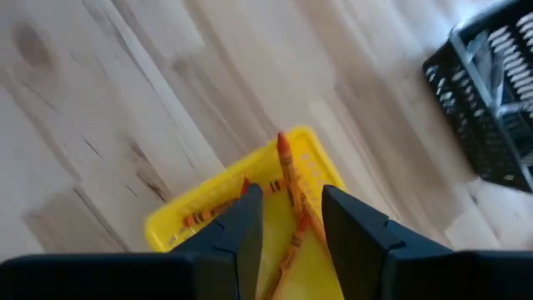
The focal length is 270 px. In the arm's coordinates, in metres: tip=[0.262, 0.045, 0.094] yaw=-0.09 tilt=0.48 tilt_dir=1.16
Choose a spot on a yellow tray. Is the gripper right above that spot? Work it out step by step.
Yellow tray: at (191, 218)
Going straight down, the gripper lands at: (261, 186)
Gap right in the image ≈ -0.053 m
Gap up in the image ≈ -0.024 m
Image right, in the arm's axes = (cos(yaw), sin(yaw)) = (cos(-0.09), sin(-0.09)) = (0.996, -0.090)
Image up, in the arm's axes = (-sin(yaw), cos(yaw)) = (0.090, 0.996)
Move = gap right · image right + gap up · image up = -0.053 · (0.996, -0.090) + (-0.024) · (0.090, 0.996) = (-0.055, -0.019) m
Target = tip + move = (0.262, 0.045) + (-0.055, -0.019) = (0.207, 0.026) m
Length of the move = √((-0.055)² + (-0.019)²) = 0.058 m
Lined up (within 0.02 m)? 0.058 ≥ 0.02, so no
